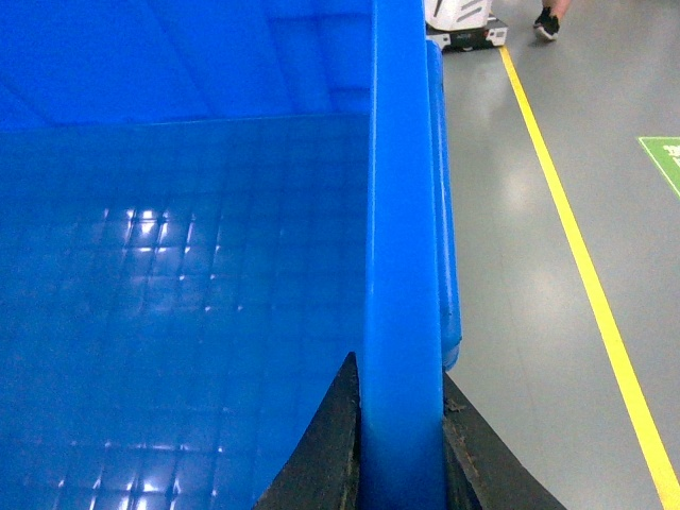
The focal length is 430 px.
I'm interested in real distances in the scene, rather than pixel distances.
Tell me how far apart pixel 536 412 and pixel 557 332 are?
0.896 feet

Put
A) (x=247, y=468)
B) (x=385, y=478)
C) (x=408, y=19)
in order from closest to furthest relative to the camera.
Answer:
1. (x=385, y=478)
2. (x=408, y=19)
3. (x=247, y=468)

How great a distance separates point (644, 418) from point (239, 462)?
1.313m

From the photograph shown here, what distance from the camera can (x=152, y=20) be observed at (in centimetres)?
24.8

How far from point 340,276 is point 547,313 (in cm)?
124.6

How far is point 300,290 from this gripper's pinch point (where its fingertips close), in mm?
170

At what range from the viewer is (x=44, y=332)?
28.1cm

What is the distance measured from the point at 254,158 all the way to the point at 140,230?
0.094 metres

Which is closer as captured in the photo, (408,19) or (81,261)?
(408,19)

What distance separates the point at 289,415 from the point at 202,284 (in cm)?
10.0

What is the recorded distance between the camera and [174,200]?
0.307 meters

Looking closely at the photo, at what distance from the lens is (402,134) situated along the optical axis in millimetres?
107

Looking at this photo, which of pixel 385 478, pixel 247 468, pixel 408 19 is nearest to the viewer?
pixel 385 478

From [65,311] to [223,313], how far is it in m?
0.112

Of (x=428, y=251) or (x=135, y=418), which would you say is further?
(x=135, y=418)

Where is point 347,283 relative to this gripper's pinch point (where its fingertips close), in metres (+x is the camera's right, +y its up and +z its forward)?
(-0.009, 0.010, 0.174)

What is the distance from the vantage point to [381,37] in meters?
0.124

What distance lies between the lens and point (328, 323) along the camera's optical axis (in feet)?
0.862

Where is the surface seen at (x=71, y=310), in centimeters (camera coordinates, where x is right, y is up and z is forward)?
(-18.2, -3.1, 28.1)

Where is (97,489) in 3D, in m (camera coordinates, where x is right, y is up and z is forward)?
(-0.138, -0.125, 0.235)

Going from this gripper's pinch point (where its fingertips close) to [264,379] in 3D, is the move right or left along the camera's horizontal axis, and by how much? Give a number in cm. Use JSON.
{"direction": "left", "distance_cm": 5.8}

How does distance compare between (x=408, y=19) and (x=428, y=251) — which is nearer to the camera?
(x=428, y=251)

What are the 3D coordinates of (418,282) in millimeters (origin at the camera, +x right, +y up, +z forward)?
(15, -4, 90)

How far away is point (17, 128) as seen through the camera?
0.353 meters

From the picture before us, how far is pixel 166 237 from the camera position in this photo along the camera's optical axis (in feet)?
0.962

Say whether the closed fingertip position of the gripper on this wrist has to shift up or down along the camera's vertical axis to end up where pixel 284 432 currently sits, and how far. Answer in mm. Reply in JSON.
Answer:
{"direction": "down", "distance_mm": 71}

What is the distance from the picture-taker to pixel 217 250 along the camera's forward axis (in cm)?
28.4
